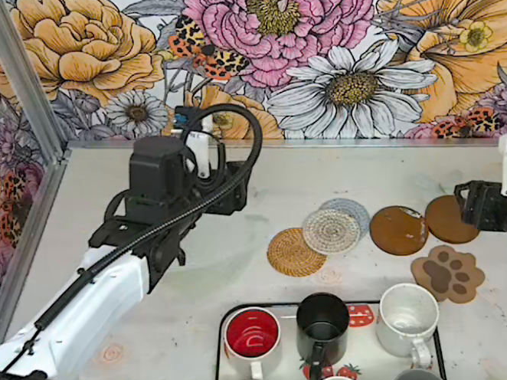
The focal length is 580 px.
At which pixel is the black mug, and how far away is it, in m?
(322, 319), 0.921 m
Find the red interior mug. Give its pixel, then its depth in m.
(253, 333), 0.931 m
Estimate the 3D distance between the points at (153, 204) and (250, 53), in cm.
54.7
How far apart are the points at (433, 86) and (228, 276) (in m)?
0.559
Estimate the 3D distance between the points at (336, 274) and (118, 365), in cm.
39.2
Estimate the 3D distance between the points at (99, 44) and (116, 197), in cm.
55.1
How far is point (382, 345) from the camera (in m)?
0.923
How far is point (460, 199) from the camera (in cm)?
88.9
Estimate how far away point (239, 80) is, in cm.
116.3
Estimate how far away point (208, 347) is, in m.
0.962
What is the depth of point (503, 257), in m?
0.825
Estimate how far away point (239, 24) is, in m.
1.073
